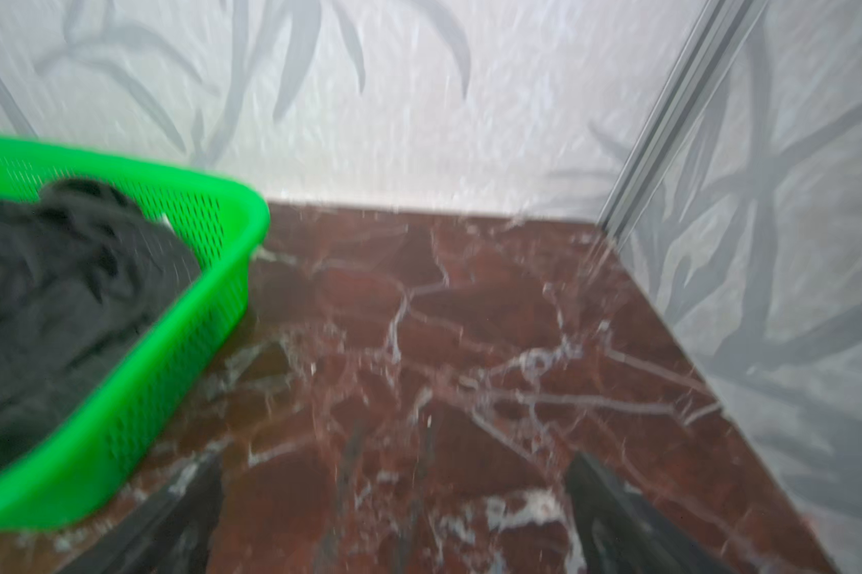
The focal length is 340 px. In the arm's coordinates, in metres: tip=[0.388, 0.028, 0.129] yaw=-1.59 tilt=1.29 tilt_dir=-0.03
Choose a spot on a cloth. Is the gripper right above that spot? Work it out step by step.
Cloth: at (43, 283)
Where the gripper would land: (374, 569)
Gap right in the image ≈ -0.302 m
Gap up in the image ≈ 0.185 m
Image right, in the arm's axes = (cos(yaw), sin(yaw)) = (cos(-1.59), sin(-1.59)) = (-0.019, -1.000)
Image up, in the arm's axes = (-sin(yaw), cos(yaw)) = (1.000, -0.019)
Move = gap right × image right + gap up × image up = -0.302 × (-0.019, -1.000) + 0.185 × (1.000, -0.019) = (0.191, 0.298) m
New position = tip + move = (0.388, 0.028) + (0.191, 0.298) = (0.579, 0.326) m
Distance to move = √(0.191² + 0.298²) = 0.354 m
Lined up (within 0.02 m)? 0.354 ≥ 0.02, so no
